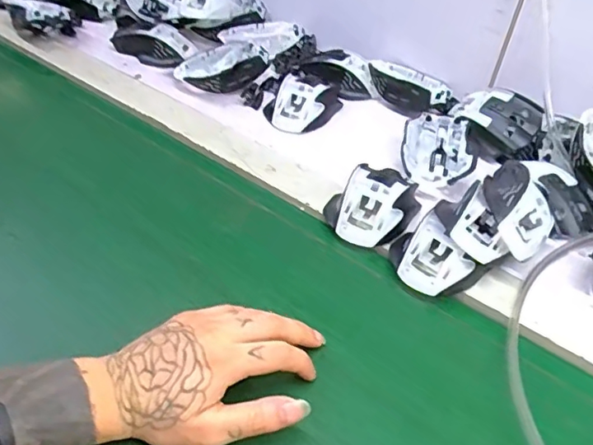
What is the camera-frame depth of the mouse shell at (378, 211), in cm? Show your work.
Edge pixels: (398, 171), (343, 240)
Physical size parallel to the image plane ≈ 8.4 cm
Size in the image = √((398 − 343)² + (240 − 171)²) = 88 px
Focal length ≈ 550 px
Distance = focal length × physical size ÷ size in the image = 550 × 8.4 ÷ 88 = 52.5 cm
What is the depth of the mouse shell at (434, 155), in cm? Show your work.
Edge pixels: (400, 153), (478, 153)
Physical size parallel to the image plane ≈ 8.3 cm
Size in the image = 478 − 400 = 78 px
Distance = focal length × physical size ÷ size in the image = 550 × 8.3 ÷ 78 = 58.5 cm
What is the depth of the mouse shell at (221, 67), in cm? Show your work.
Edge pixels: (178, 80), (266, 51)
Physical size parallel to the image plane ≈ 11.6 cm
Size in the image = √((266 − 178)² + (80 − 51)²) = 93 px
Distance = focal length × physical size ÷ size in the image = 550 × 11.6 ÷ 93 = 68.6 cm
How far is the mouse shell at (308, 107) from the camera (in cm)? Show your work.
Edge pixels: (265, 107), (342, 106)
Physical size parallel to the image plane ≈ 9.1 cm
Size in the image = √((342 − 265)² + (107 − 106)²) = 77 px
Distance = focal length × physical size ÷ size in the image = 550 × 9.1 ÷ 77 = 65.0 cm
